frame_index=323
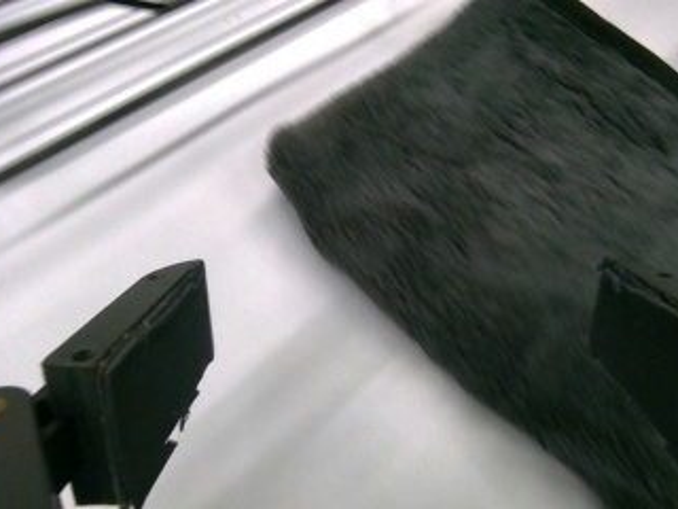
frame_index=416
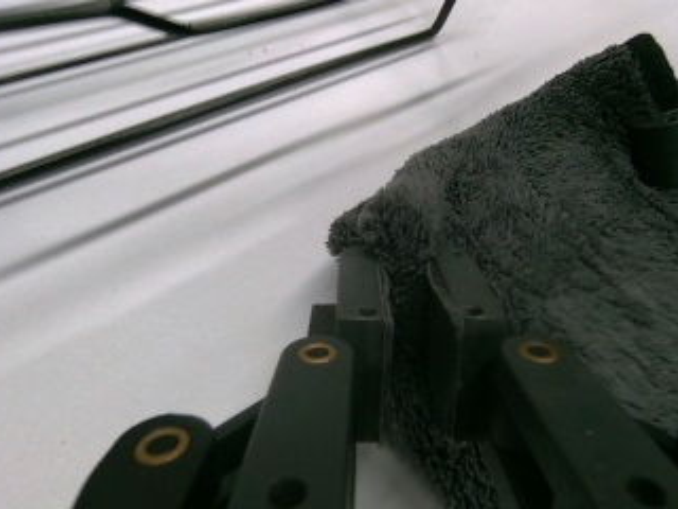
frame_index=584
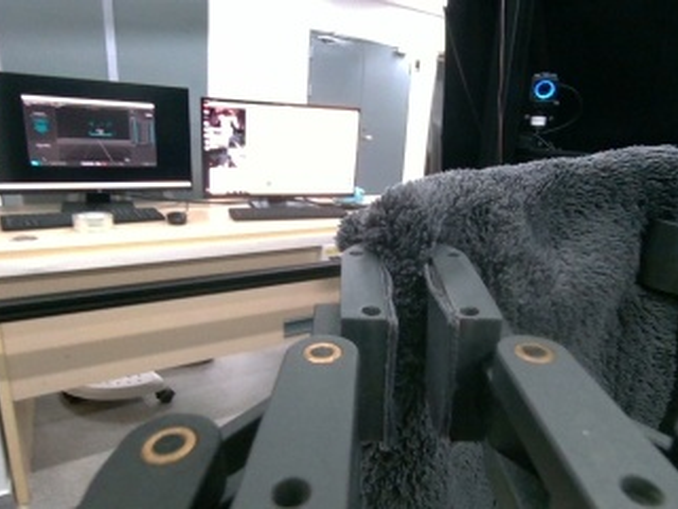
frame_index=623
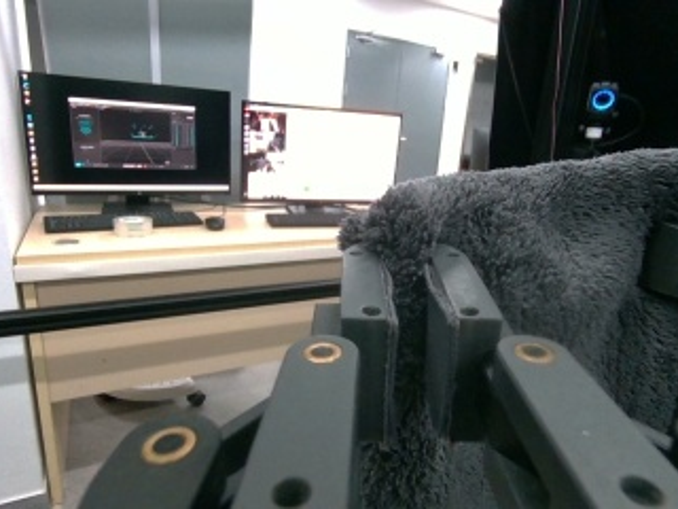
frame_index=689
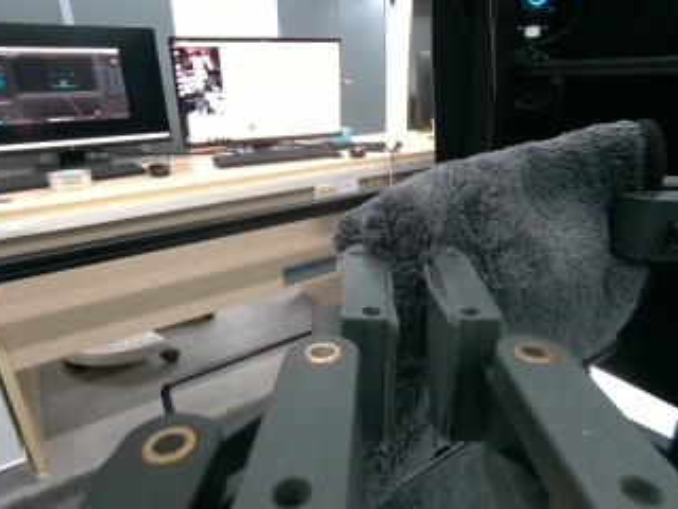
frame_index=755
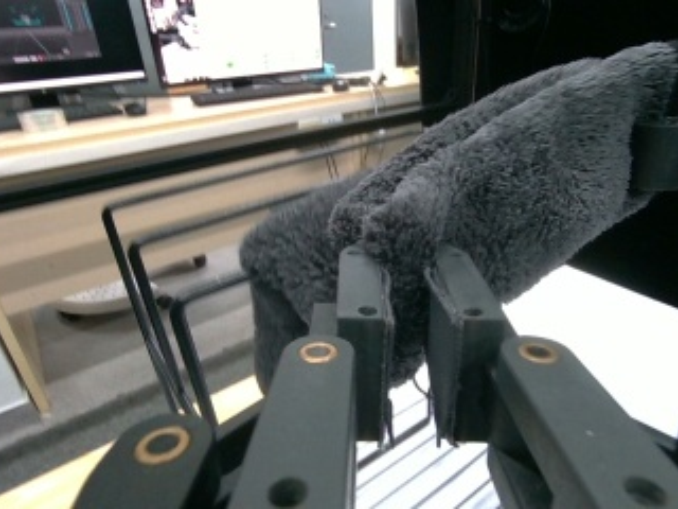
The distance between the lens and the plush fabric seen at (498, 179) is 5.1 inches.
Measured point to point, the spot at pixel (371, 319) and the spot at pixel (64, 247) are 54.5 inches apart.
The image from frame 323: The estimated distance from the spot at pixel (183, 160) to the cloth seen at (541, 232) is 5.2 inches.
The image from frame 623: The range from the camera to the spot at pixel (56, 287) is 45.3 inches.
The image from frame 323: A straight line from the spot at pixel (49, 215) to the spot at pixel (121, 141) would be 1.5 inches long.
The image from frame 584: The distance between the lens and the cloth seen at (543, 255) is 5.4 inches.
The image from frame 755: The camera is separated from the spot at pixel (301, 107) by 57.0 inches.
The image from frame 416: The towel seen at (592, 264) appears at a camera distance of 4.8 inches.
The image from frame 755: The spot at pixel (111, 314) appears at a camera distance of 70.0 inches.
